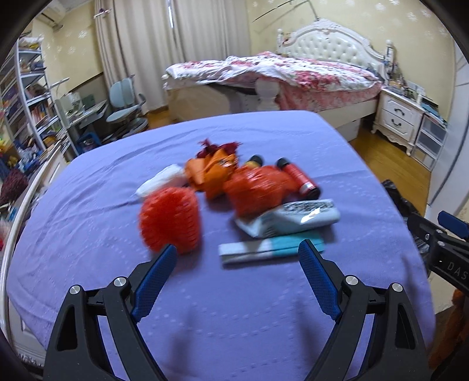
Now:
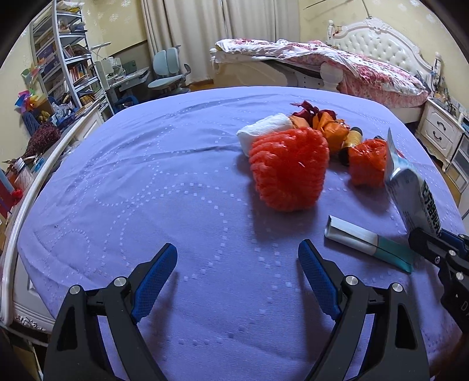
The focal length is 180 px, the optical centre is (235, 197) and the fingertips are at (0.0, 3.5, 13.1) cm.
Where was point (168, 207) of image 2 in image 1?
[97, 257]
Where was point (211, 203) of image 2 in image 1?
[121, 253]
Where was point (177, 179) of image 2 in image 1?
[102, 233]
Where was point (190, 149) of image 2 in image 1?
[112, 205]
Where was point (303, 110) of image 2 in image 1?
[204, 149]
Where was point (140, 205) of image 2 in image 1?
[81, 256]
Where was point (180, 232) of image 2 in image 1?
[103, 276]
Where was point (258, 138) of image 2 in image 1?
[145, 198]
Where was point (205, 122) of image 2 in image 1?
[128, 174]
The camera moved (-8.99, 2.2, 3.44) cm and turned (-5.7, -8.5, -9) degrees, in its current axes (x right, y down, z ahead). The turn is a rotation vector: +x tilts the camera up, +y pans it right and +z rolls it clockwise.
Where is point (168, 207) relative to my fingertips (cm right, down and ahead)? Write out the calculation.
Same point in image 1: (97, 257)
Lens distortion: too large to triangulate
Depth by eye ~ 15.8 cm
Right of the camera ~ -6.2 cm
Down from the camera ~ 1.0 cm
From the fingertips = (right, down, depth) - fingertips = (-6.2, 1.0, 15.8) - (0.0, 3.5, 13.1) = (-6.2, -2.5, 2.7) cm
Would the fingertips close on that exact spot? no
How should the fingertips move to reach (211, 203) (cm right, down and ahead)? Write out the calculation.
Same point in image 1: (121, 253)
Lens distortion: too large to triangulate
Depth by eye ~ 15.6 cm
Right of the camera = (x - centre x) * depth / focal length = (211 - 235) * 15.6 / 180 = -2.1 cm
Down from the camera = (y - centre y) * depth / focal length = (203 - 197) * 15.6 / 180 = 0.5 cm
From the fingertips = (right, down, depth) - fingertips = (-2.1, 0.5, 15.6) - (0.0, 3.5, 13.1) = (-2.1, -3.0, 2.5) cm
Would the fingertips close on that exact spot? no
